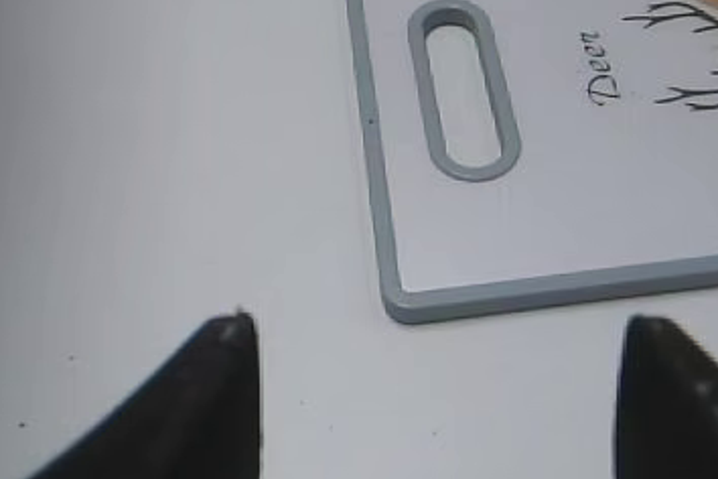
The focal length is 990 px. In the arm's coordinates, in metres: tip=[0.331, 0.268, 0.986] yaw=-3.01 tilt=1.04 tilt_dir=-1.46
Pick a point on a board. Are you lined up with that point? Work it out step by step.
Board: at (641, 175)
Spot straight below the gripper: below the image
Offset right in the image ≈ 0.096 m
Offset up in the image ≈ 0.200 m
Image right, in the arm's axes = (cos(yaw), sin(yaw)) = (cos(-3.01), sin(-3.01)) = (-0.991, -0.131)
Image up, in the arm's axes = (-sin(yaw), cos(yaw)) = (0.131, -0.991)
Move = offset right × image right + offset up × image up = 0.096 × (-0.991, -0.131) + 0.200 × (0.131, -0.991) = (-0.069, -0.211) m
New position = tip + move = (0.331, 0.268) + (-0.069, -0.211) = (0.262, 0.057) m
Distance to move = √((-0.069)² + (-0.211)²) = 0.222 m
Lined up (within 0.02 m)? 0.222 ≥ 0.02, so no
